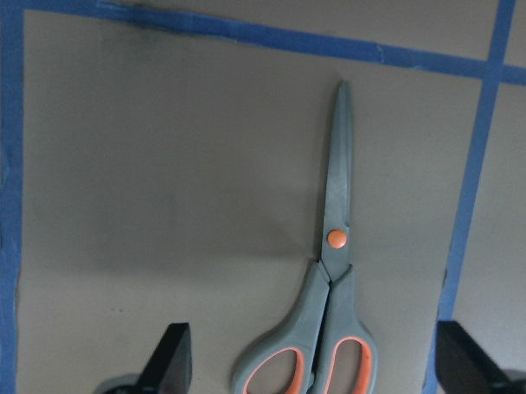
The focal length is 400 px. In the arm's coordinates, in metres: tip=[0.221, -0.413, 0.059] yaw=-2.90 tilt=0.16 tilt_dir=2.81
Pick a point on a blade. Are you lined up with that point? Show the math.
Blade: pixel (335, 259)
Where the gripper would land: (287, 272)
Offset right in the picture ~ 0.026 m
Offset up in the picture ~ 0.007 m
Picture right, in the arm's axes = (cos(yaw), sin(yaw)) = (cos(-2.90), sin(-2.90)) = (-0.971, -0.239)
Picture up, in the arm's axes = (-sin(yaw), cos(yaw)) = (0.239, -0.971)
Move = offset right * picture right + offset up * picture up = 0.026 * (-0.971, -0.239) + 0.007 * (0.239, -0.971) = (-0.024, -0.013) m
Goal = tip + move = (0.221, -0.413) + (-0.024, -0.013) = (0.197, -0.426) m
Length of the move = sqrt((-0.024)**2 + (-0.013)**2) = 0.027 m
Lined up (within 0.02 m)? 0.027 >= 0.02, so no
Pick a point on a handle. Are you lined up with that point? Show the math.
Handle: pixel (343, 327)
Where the gripper would land: (287, 272)
Offset right in the picture ~ 0.030 m
Offset up in the picture ~ -0.032 m
Picture right, in the arm's axes = (cos(yaw), sin(yaw)) = (cos(-2.90), sin(-2.90)) = (-0.971, -0.239)
Picture up, in the arm's axes = (-sin(yaw), cos(yaw)) = (0.239, -0.971)
Move = offset right * picture right + offset up * picture up = 0.030 * (-0.971, -0.239) + (-0.032) * (0.239, -0.971) = (-0.037, 0.024) m
Goal = tip + move = (0.221, -0.413) + (-0.037, 0.024) = (0.184, -0.389) m
Length of the move = sqrt((-0.037)**2 + 0.024**2) = 0.044 m
Lined up (within 0.02 m)? 0.044 >= 0.02, so no
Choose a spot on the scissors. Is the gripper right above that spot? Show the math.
Scissors: pixel (323, 320)
Where the gripper would land: (287, 272)
Offset right in the picture ~ 0.020 m
Offset up in the picture ~ -0.030 m
Picture right, in the arm's axes = (cos(yaw), sin(yaw)) = (cos(-2.90), sin(-2.90)) = (-0.971, -0.239)
Picture up, in the arm's axes = (-sin(yaw), cos(yaw)) = (0.239, -0.971)
Move = offset right * picture right + offset up * picture up = 0.020 * (-0.971, -0.239) + (-0.030) * (0.239, -0.971) = (-0.027, 0.024) m
Goal = tip + move = (0.221, -0.413) + (-0.027, 0.024) = (0.194, -0.389) m
Length of the move = sqrt((-0.027)**2 + 0.024**2) = 0.036 m
Lined up (within 0.02 m)? 0.036 >= 0.02, so no
